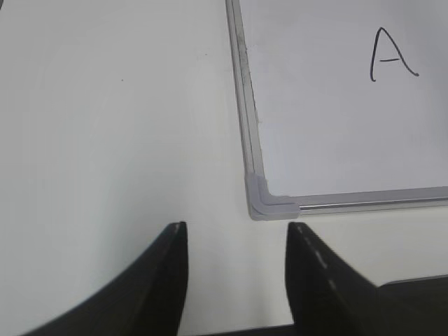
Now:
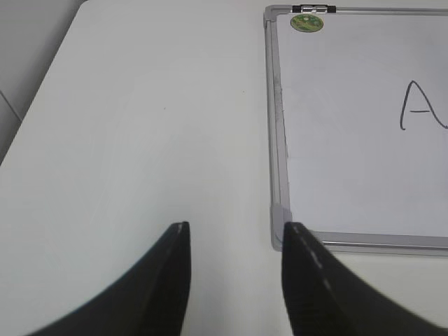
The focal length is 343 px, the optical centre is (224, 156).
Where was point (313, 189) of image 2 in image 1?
[287, 153]
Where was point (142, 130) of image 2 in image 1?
[100, 108]
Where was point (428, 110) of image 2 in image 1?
[398, 58]
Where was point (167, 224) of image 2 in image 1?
[139, 206]
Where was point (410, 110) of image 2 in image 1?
[380, 60]
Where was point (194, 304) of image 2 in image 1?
hidden
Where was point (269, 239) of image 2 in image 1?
[246, 210]
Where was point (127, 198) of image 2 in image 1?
[93, 184]
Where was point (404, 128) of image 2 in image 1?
[374, 79]
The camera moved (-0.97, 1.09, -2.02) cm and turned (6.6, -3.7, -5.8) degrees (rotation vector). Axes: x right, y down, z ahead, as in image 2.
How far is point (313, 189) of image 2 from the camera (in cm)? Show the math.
In image 1: (287, 153)
Lens distortion: small
Corrected for the turn = (287, 153) rotated by (-6.6, 3.7, 5.8) degrees = (309, 201)
Shift in y = 201 - 189 = 12 px
Pixels from centre = 201 - 156 = 45 px
Depth = (focal length * move down - pixels from centre * move ahead) / shift = (343 * 1.09 - 45 * (-2.02)) / 12 = (373.87 - (-90.9)) / 12 = 464.77 / 12 = 38.7 cm
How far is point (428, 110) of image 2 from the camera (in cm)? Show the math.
In image 1: (398, 58)
Lens distortion: small
Corrected for the turn = (398, 58) rotated by (-6.6, 3.7, 5.8) degrees = (430, 116)
Shift in y = 116 - 110 = 6 px, too small to triangulate
Depth ~ 44.7 cm
